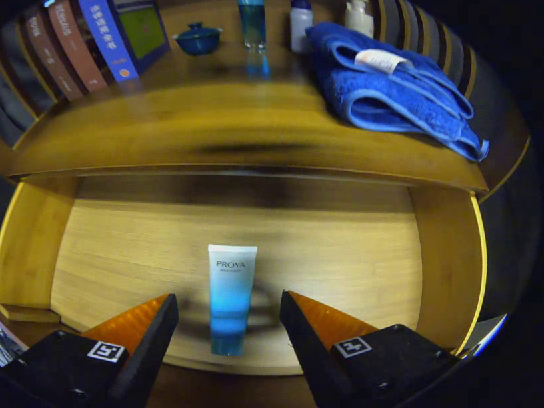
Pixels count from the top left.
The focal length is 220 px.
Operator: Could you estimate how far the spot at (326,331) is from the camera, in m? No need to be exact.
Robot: 0.09 metres.
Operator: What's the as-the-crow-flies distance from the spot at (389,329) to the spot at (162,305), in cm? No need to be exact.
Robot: roughly 13 centimetres
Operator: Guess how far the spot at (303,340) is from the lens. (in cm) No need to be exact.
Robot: Around 9 centimetres.
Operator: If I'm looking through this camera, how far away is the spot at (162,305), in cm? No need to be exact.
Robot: 11 centimetres from the camera.
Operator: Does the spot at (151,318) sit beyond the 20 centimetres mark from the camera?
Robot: no
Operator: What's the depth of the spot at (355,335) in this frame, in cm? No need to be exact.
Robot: Approximately 8 centimetres.
